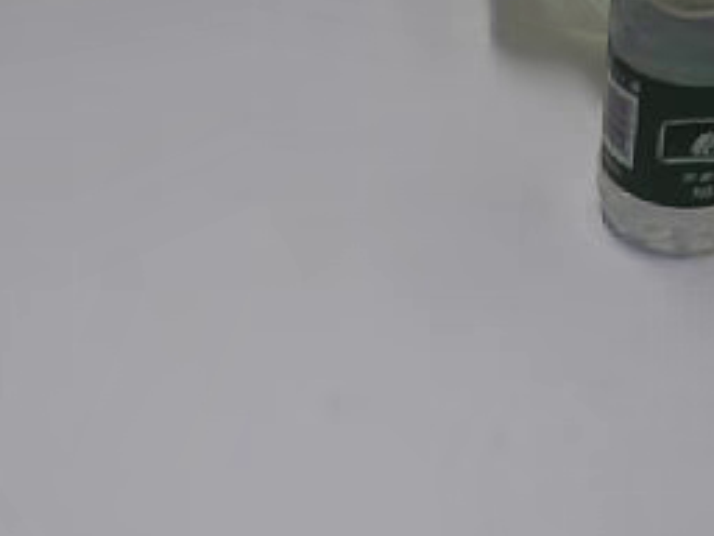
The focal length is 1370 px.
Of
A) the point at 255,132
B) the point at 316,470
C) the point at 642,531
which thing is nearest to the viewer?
the point at 642,531

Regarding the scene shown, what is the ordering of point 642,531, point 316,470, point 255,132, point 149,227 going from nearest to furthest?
point 642,531 < point 316,470 < point 149,227 < point 255,132

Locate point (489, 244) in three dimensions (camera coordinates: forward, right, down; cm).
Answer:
(50.6, 4.9, -0.9)

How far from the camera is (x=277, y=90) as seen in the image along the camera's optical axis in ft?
1.918

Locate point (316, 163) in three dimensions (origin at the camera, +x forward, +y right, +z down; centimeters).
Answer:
(54.8, -1.6, -4.1)

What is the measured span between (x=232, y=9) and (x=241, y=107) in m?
0.072

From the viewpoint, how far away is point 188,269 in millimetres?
510

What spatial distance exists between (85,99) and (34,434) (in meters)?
0.182

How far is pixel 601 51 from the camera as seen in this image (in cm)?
58.5

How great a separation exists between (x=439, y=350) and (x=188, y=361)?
87mm

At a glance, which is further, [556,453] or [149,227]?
[149,227]

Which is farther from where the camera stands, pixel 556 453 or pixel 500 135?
pixel 500 135

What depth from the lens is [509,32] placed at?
0.600m

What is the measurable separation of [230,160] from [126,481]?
15.9cm

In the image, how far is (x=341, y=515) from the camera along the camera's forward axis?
16.64 inches

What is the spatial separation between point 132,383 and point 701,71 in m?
0.215

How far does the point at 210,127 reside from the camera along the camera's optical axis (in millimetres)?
570

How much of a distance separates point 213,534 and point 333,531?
1.47 inches

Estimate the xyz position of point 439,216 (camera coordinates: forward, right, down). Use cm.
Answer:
(51.9, 3.1, -1.9)

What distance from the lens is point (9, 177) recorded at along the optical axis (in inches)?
21.92

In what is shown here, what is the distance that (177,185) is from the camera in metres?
0.544

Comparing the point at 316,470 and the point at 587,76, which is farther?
the point at 587,76

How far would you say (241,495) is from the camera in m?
0.432
